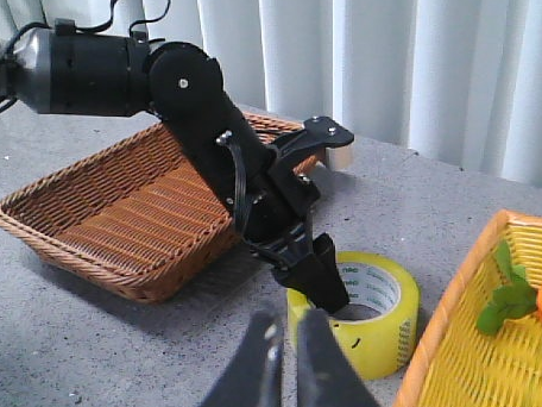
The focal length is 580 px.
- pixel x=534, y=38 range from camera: 65.5cm.
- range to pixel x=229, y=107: 42.2cm.
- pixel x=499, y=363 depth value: 45.8cm.
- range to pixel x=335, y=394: 8.1cm.
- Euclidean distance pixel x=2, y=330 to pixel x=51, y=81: 28.6cm.
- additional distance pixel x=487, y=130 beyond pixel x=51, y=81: 40.1cm.
